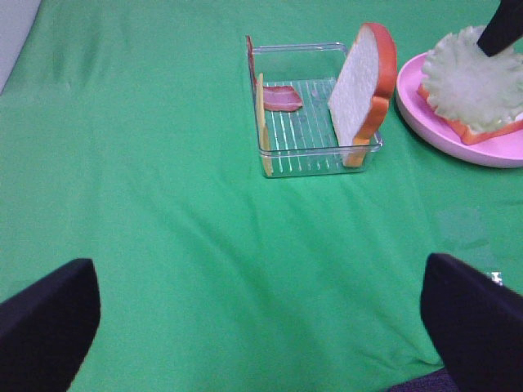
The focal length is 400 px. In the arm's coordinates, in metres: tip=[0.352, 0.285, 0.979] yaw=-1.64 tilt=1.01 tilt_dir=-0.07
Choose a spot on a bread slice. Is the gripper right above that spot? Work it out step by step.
Bread slice: at (365, 83)
Where the gripper would land: below the image
Gap right in the image ≈ 0.112 m
Gap up in the image ≈ 0.279 m
Image right, in the arm's axes = (cos(yaw), sin(yaw)) = (cos(-1.64), sin(-1.64)) = (-0.069, -0.998)
Image up, in the arm's axes = (-sin(yaw), cos(yaw)) = (0.998, -0.069)
Move = gap right × image right + gap up × image up = 0.112 × (-0.069, -0.998) + 0.279 × (0.998, -0.069) = (0.271, -0.131) m
New position = tip + move = (0.352, 0.285) + (0.271, -0.131) = (0.623, 0.154) m
Length of the move = √(0.271² + (-0.131)²) = 0.301 m
Lined up (within 0.02 m)? 0.301 ≥ 0.02, so no
